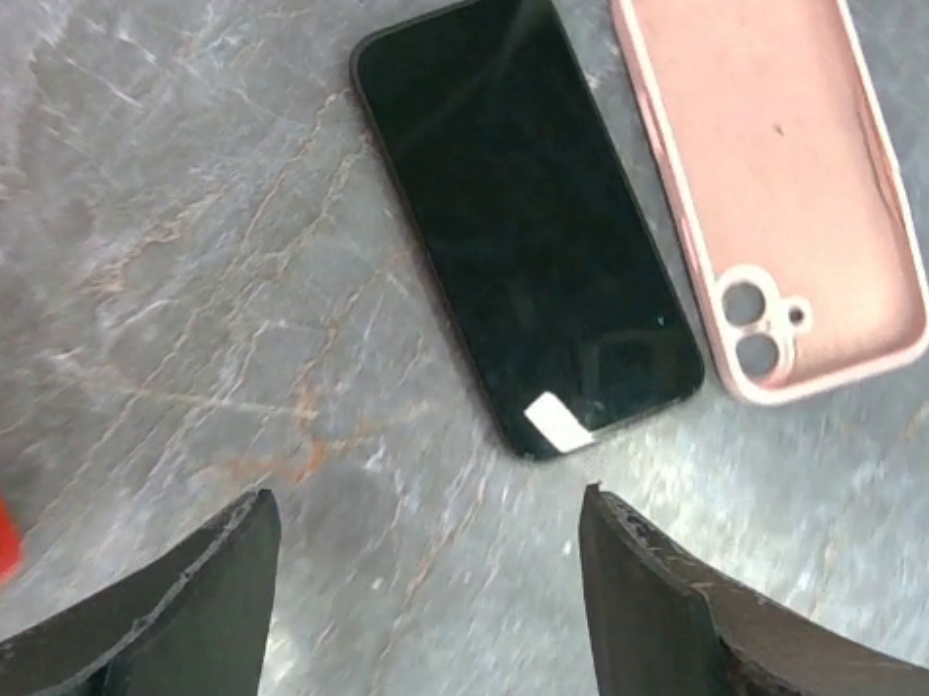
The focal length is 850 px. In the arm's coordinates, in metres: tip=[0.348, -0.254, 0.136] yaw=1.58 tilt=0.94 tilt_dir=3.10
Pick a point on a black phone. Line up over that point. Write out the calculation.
Black phone: pixel (498, 153)
Going straight down, the gripper lands at: (405, 488)
Gap right in the picture ≈ 0.029 m
Gap up in the picture ≈ 0.108 m
Picture right, in the arm's axes = (cos(yaw), sin(yaw)) = (cos(1.58), sin(1.58)) = (-0.009, 1.000)
Picture up, in the arm's axes = (-sin(yaw), cos(yaw)) = (-1.000, -0.009)
Move = gap right * picture right + gap up * picture up = 0.029 * (-0.009, 1.000) + 0.108 * (-1.000, -0.009) = (-0.108, 0.028) m
New position = tip + move = (0.348, -0.254) + (-0.108, 0.028) = (0.240, -0.226) m
Distance to move = sqrt((-0.108)^2 + 0.028^2) = 0.112 m
Already lined up (within 0.02 m)? 0.112 >= 0.02, so no
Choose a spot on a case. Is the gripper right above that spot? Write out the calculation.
Case: pixel (728, 6)
Going straight down, the gripper lands at: (405, 488)
Gap right in the picture ≈ 0.108 m
Gap up in the picture ≈ 0.162 m
Picture right, in the arm's axes = (cos(yaw), sin(yaw)) = (cos(1.58), sin(1.58)) = (-0.009, 1.000)
Picture up, in the arm's axes = (-sin(yaw), cos(yaw)) = (-1.000, -0.009)
Move = gap right * picture right + gap up * picture up = 0.108 * (-0.009, 1.000) + 0.162 * (-1.000, -0.009) = (-0.163, 0.107) m
New position = tip + move = (0.348, -0.254) + (-0.163, 0.107) = (0.185, -0.147) m
Distance to move = sqrt((-0.163)^2 + 0.107^2) = 0.195 m
Lined up (within 0.02 m)? 0.195 >= 0.02, so no
